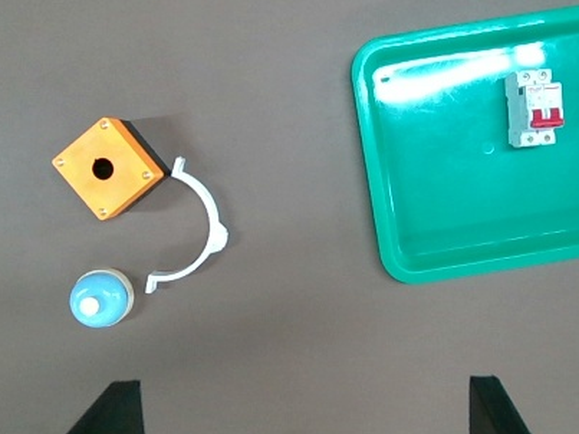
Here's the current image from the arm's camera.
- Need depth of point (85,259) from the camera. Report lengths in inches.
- 25.5 inches
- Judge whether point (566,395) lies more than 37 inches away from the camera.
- no
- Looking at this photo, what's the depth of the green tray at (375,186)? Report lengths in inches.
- 23.2 inches
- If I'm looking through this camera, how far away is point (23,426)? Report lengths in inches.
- 26.7 inches
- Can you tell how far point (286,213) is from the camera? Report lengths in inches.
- 24.5 inches
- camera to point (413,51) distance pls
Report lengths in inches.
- 22.5 inches
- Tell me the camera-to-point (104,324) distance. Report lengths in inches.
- 24.6 inches
